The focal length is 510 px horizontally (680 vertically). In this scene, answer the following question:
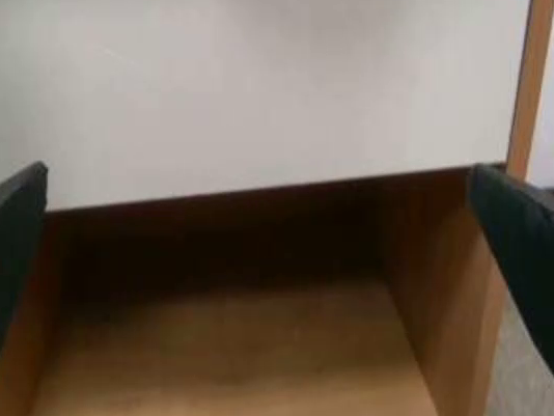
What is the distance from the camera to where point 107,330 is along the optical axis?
536mm

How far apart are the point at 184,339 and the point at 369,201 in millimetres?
259

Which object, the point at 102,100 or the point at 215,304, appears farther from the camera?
the point at 215,304

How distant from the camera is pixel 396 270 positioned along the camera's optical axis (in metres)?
0.554

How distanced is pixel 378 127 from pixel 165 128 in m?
0.120

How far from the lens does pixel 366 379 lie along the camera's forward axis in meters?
0.506

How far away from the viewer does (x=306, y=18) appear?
0.266 meters

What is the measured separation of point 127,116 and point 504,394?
48.6 cm

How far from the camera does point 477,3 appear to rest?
276 millimetres

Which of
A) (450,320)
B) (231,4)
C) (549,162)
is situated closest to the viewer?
(231,4)

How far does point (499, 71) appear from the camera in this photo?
0.294 m

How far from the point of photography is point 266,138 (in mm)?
292

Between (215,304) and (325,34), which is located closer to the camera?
(325,34)

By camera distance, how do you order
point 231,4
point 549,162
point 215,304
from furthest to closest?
point 549,162
point 215,304
point 231,4

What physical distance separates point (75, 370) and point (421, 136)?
0.378m

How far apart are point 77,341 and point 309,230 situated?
0.961ft

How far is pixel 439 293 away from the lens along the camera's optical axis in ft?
1.476

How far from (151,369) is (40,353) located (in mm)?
112

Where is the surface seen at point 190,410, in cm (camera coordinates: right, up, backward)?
(-8.1, -14.1, -47.7)

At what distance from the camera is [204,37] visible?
263 millimetres

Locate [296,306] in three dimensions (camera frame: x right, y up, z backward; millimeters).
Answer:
(19, -80, -568)

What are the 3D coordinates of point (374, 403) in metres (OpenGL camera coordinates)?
(0.087, -0.133, -0.491)

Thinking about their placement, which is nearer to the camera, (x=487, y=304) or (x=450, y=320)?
(x=487, y=304)
